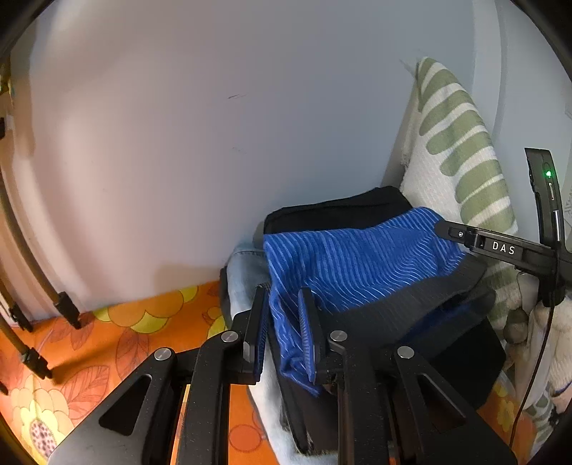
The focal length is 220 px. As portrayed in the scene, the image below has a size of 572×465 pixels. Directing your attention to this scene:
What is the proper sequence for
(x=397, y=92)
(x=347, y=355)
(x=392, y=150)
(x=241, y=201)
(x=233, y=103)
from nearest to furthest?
(x=347, y=355)
(x=233, y=103)
(x=241, y=201)
(x=397, y=92)
(x=392, y=150)

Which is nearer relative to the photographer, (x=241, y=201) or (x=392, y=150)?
(x=241, y=201)

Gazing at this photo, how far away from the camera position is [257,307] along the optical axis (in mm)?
96

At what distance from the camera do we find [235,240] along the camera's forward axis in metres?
0.271

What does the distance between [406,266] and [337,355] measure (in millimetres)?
118

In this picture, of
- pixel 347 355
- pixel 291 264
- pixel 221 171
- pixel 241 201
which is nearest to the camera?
pixel 347 355

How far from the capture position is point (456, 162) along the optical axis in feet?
0.845

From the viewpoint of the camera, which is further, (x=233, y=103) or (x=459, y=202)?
(x=459, y=202)

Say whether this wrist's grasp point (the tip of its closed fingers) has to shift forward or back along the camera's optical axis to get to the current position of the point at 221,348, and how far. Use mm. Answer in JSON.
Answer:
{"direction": "back", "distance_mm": 63}

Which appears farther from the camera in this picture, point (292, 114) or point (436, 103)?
point (436, 103)

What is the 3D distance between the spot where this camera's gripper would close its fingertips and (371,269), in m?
0.070

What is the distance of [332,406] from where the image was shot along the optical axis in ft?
0.294

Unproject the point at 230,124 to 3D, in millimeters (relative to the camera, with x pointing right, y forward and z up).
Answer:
(-50, 191, 110)

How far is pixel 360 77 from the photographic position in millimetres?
227

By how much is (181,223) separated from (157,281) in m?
0.088

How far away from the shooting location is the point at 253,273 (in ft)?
0.782

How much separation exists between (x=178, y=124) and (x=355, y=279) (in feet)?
0.641

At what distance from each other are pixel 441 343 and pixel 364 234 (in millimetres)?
110

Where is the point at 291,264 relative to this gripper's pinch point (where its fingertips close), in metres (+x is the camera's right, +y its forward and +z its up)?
(0.007, 0.016, 0.017)

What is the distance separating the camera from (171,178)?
189 mm

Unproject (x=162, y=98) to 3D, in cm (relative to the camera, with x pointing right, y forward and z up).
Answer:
(-10.3, 14.2, 12.1)

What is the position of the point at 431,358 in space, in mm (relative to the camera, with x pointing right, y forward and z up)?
(97, 102, -79)

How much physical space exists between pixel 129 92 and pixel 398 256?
267 millimetres

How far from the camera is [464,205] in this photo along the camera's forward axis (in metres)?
0.261

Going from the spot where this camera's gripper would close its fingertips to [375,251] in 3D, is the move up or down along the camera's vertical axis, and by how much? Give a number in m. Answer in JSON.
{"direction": "up", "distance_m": 0.024}

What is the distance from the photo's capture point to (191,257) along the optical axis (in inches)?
9.87

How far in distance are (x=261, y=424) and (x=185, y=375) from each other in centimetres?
14.6
